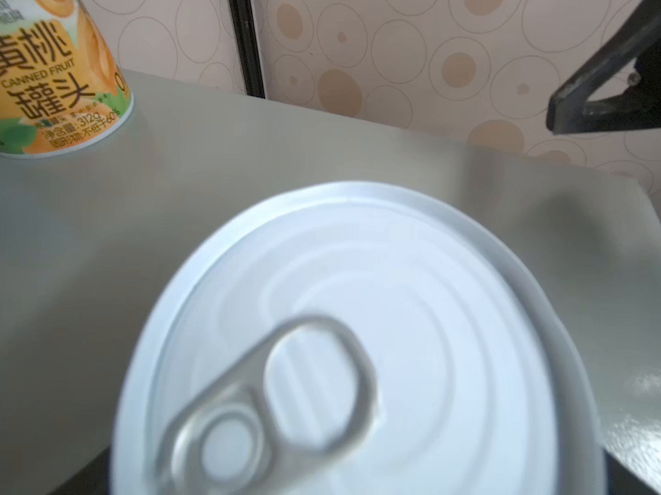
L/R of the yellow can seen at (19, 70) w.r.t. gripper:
left
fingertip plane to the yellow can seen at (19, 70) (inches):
3
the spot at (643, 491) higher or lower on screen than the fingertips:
lower
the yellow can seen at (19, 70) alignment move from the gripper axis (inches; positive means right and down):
-6, -3
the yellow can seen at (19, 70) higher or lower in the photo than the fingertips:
higher
